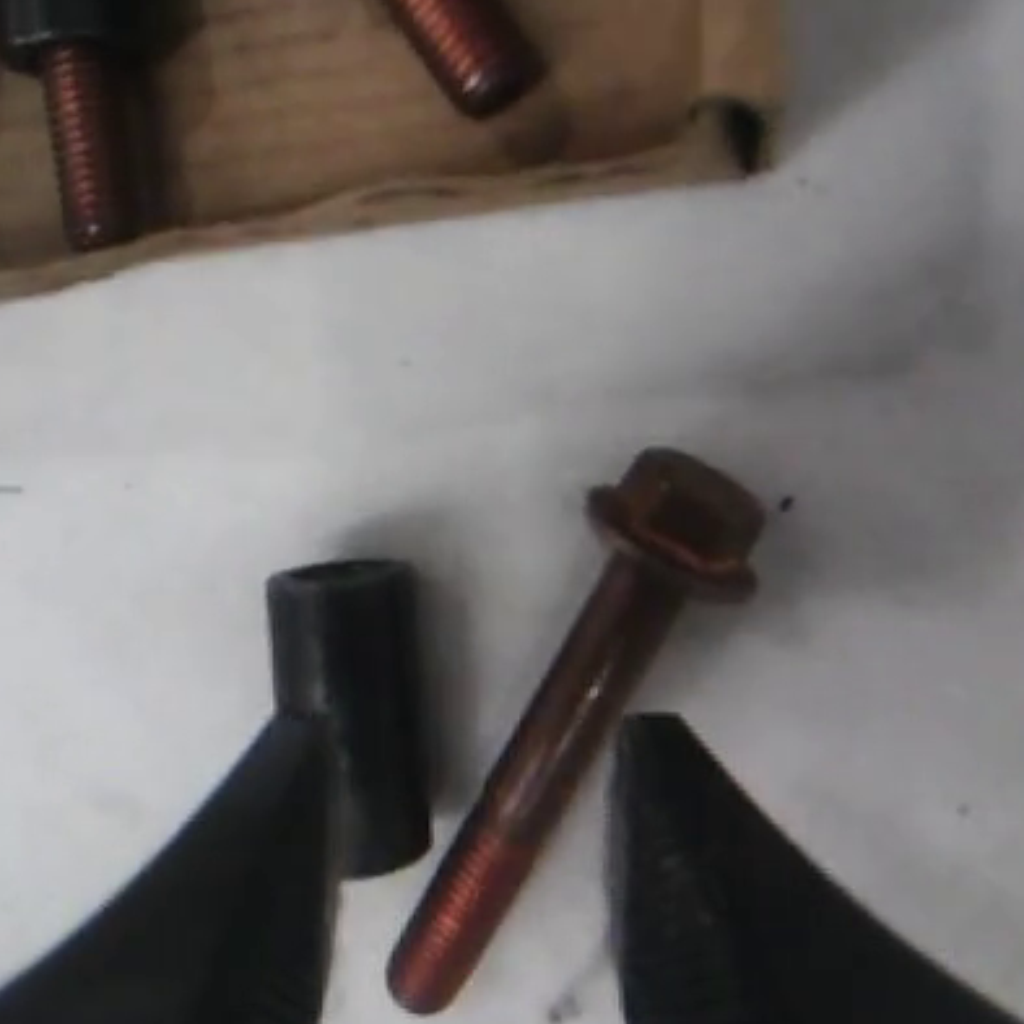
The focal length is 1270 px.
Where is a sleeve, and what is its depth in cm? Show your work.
Position in the image: (354, 705)
Edges: (341, 560), (360, 876)
Size in the image = √((360 - 341)² + (876 - 560)²) = 317 px
Actual size ≈ 3.7 cm
Depth = focal length × actual size / size in the image = 1270 × 3.7 / 317 = 14.8 cm
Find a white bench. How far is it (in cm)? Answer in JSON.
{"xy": [999, 749], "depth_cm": 13.9}
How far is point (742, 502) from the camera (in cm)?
13.9
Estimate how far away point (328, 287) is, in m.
0.158
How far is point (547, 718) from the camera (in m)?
0.146
